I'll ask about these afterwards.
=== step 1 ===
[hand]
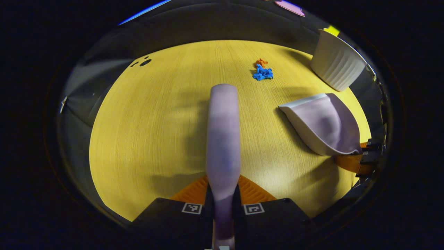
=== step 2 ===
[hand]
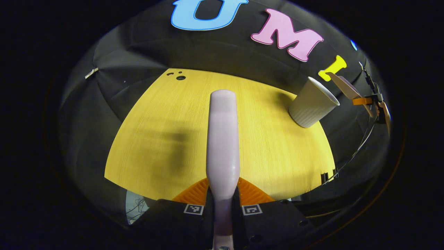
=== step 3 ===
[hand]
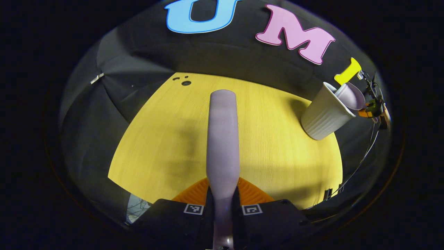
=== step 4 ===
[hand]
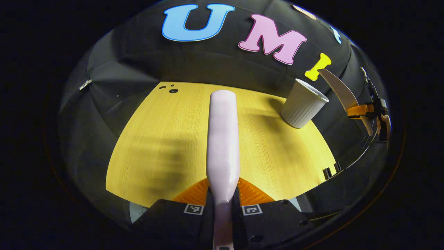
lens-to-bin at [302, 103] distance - 414 mm
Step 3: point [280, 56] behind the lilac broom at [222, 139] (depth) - 233 mm
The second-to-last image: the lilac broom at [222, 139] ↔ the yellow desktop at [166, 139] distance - 301 mm
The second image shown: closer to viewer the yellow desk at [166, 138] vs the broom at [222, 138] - the broom
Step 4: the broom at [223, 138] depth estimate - 114 mm
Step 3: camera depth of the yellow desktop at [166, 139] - 343 mm
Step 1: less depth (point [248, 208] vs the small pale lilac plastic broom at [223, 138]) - point [248, 208]
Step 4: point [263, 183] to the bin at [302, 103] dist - 434 mm
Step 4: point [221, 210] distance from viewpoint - 82 mm
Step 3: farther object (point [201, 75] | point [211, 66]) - point [201, 75]
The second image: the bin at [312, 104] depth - 368 mm
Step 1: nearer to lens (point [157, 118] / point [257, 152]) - point [257, 152]
